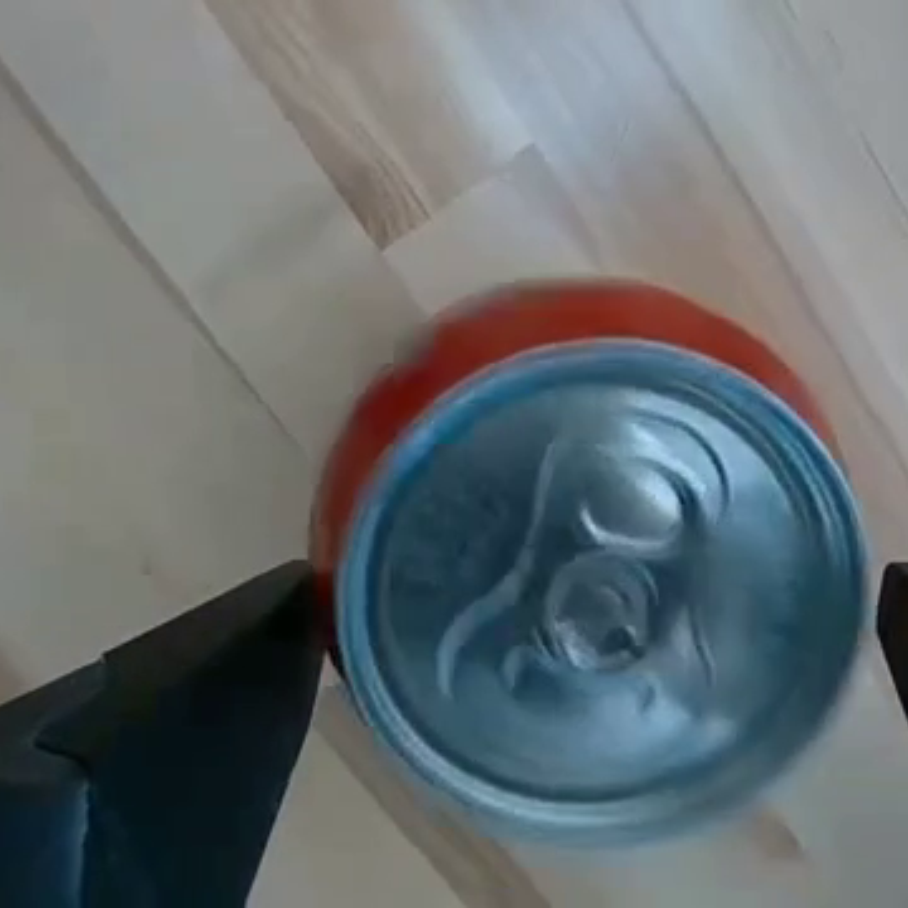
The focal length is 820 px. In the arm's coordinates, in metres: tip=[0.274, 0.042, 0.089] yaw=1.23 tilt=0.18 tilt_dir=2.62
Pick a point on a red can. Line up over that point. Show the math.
Red can: pixel (576, 568)
Where the gripper would land: (604, 602)
Gap right in the image: about -0.005 m
Gap up in the image: about 0.008 m
Image right, in the arm's axes = (cos(yaw), sin(yaw)) = (cos(1.23), sin(1.23)) = (0.334, 0.942)
Image up, in the arm's axes = (-sin(yaw), cos(yaw)) = (-0.942, 0.334)
Move = gap right * image right + gap up * image up = -0.005 * (0.334, 0.942) + 0.008 * (-0.942, 0.334) = (-0.009, -0.002) m
New position = tip + move = (0.274, 0.042) + (-0.009, -0.002) = (0.265, 0.040) m
Distance to move = sqrt((-0.009)^2 + (-0.002)^2) = 0.009 m
Lined up already (within 0.02 m)? 0.009 < 0.02, so yes
